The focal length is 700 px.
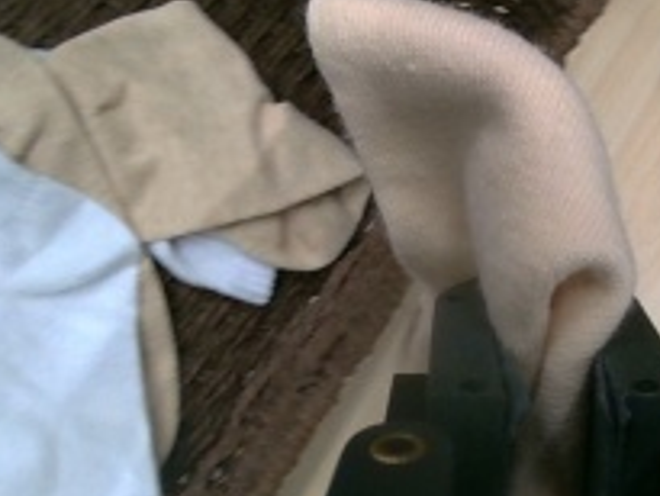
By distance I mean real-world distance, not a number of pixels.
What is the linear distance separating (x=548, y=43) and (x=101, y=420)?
0.196m

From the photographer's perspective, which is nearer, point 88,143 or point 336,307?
point 336,307

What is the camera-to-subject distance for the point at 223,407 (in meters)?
0.280

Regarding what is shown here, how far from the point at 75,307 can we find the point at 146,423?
0.048 metres

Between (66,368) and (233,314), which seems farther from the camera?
(233,314)

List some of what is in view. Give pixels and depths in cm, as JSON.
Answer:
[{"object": "beige sock", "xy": [490, 162], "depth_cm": 8.3}]

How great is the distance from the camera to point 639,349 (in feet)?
0.265

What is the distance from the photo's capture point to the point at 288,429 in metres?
0.182

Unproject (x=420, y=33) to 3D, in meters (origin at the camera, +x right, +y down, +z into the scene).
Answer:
(0.010, -0.024, 0.078)

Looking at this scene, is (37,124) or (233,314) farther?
(233,314)

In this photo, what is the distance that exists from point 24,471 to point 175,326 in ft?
0.228

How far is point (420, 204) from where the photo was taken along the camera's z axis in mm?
100

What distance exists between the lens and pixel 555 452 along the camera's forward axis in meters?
0.090

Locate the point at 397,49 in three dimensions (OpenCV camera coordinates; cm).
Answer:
(0.8, -2.2, 8.0)

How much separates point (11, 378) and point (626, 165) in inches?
10.91

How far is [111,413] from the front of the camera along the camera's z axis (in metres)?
0.259

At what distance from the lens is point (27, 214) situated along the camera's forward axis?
0.265 meters

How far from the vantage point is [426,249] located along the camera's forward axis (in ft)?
0.359
